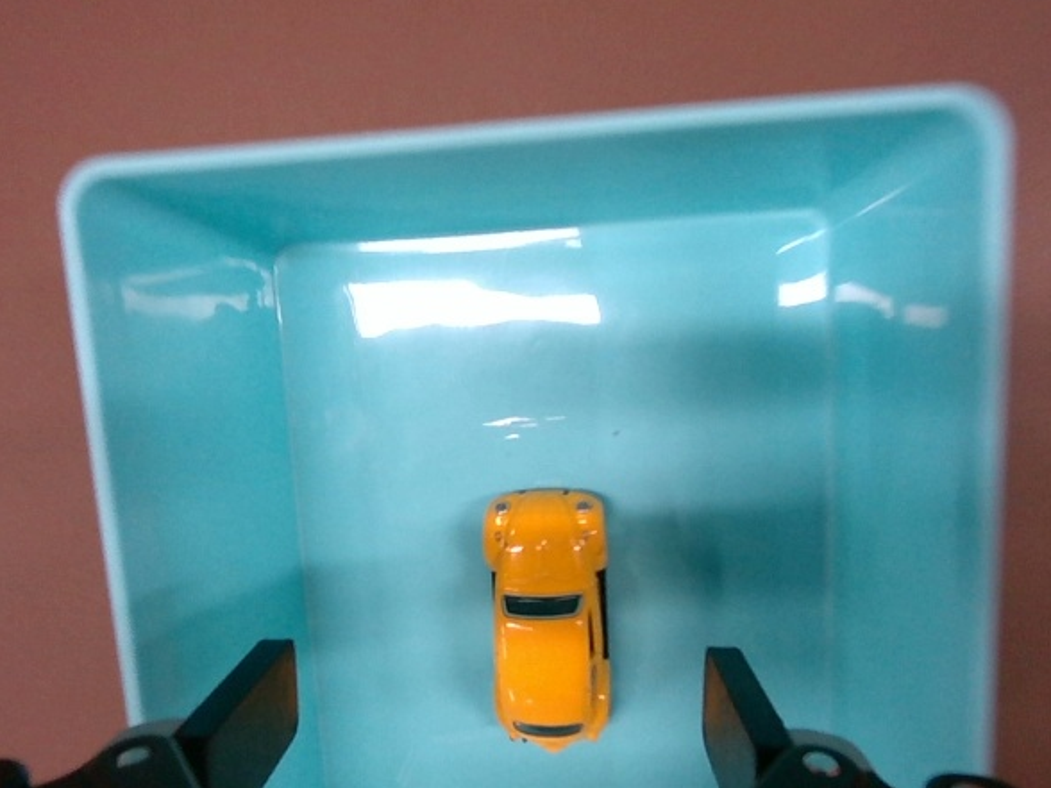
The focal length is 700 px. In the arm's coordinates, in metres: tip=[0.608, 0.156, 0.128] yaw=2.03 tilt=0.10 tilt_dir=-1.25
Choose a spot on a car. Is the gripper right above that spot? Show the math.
Car: pixel (546, 536)
Going straight down, the gripper lands at: (541, 574)
Error right in the image: about 0.002 m
Error up in the image: about 0.013 m
Image right, in the arm's axes = (cos(yaw), sin(yaw)) = (cos(2.03), sin(2.03)) = (-0.443, 0.896)
Image up, in the arm's axes = (-sin(yaw), cos(yaw)) = (-0.896, -0.443)
Move = error right * image right + error up * image up = 0.002 * (-0.443, 0.896) + 0.013 * (-0.896, -0.443) = (-0.013, -0.004) m
New position = tip + move = (0.608, 0.156) + (-0.013, -0.004) = (0.595, 0.152) m
Length of the move = sqrt((-0.013)^2 + (-0.004)^2) = 0.014 m
Lined up (within 0.02 m)? 0.014 < 0.02, so yes
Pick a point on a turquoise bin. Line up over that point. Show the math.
Turquoise bin: pixel (721, 317)
Going straight down, the gripper lands at: (541, 574)
Error right in the image: about 0.070 m
Error up in the image: about 0.094 m
Image right, in the arm's axes = (cos(yaw), sin(yaw)) = (cos(2.03), sin(2.03)) = (-0.443, 0.896)
Image up, in the arm's axes = (-sin(yaw), cos(yaw)) = (-0.896, -0.443)
Move = error right * image right + error up * image up = 0.070 * (-0.443, 0.896) + 0.094 * (-0.896, -0.443) = (-0.115, 0.021) m
New position = tip + move = (0.608, 0.156) + (-0.115, 0.021) = (0.493, 0.177) m
Length of the move = sqrt((-0.115)^2 + 0.021^2) = 0.117 m
Lined up before the move (within 0.02 m)? 0.117 >= 0.02, so no
